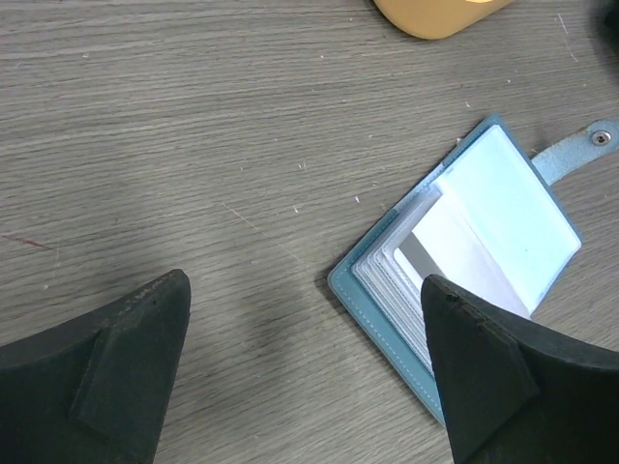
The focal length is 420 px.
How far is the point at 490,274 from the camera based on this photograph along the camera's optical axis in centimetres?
22.0

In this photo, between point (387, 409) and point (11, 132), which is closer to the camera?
point (11, 132)

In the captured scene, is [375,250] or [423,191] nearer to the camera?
[375,250]

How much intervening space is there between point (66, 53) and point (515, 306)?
0.247 meters

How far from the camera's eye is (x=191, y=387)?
170 millimetres

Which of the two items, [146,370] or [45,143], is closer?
[146,370]

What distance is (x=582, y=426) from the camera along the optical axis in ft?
0.203

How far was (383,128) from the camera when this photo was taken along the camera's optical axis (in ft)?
0.751

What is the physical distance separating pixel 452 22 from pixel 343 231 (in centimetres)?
13.0

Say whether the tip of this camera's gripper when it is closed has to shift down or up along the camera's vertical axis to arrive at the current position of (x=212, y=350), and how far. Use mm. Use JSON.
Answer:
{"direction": "down", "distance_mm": 31}

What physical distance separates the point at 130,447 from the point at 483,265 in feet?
0.599

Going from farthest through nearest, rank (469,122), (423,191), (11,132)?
(469,122) > (423,191) > (11,132)

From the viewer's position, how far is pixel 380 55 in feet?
0.777

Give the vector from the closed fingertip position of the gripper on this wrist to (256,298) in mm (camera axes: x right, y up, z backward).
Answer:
(-22, -11, -37)

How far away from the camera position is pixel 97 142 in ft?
0.563

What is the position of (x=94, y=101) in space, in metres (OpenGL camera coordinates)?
(-0.090, 0.055, -0.174)

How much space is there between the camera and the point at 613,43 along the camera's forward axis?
0.330m

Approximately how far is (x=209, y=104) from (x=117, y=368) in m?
0.133

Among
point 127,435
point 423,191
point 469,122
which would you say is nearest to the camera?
point 127,435

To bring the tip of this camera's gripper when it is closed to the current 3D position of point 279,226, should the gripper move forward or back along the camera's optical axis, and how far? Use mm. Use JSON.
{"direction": "forward", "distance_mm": 47}

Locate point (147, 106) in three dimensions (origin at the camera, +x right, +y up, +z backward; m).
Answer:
(-0.070, 0.055, -0.182)

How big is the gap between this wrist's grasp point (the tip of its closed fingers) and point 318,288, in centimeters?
5.1

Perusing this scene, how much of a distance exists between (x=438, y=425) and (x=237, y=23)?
0.226 metres

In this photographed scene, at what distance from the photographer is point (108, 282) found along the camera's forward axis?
0.541 feet

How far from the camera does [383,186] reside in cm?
22.2

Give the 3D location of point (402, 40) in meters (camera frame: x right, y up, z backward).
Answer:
(0.055, 0.113, -0.245)

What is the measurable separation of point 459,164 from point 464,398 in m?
0.158
